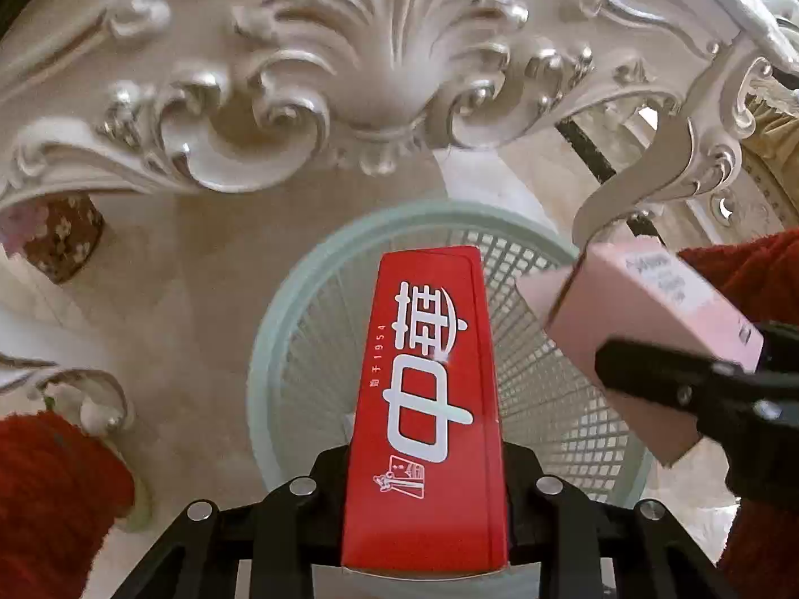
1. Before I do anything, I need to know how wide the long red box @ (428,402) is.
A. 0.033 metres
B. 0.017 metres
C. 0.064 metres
A.
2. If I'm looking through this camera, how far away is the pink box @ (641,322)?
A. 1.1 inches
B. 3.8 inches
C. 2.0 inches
B.
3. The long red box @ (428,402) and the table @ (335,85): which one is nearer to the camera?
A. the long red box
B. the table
A.
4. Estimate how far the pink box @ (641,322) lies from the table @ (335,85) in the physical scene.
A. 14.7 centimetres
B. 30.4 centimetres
A.
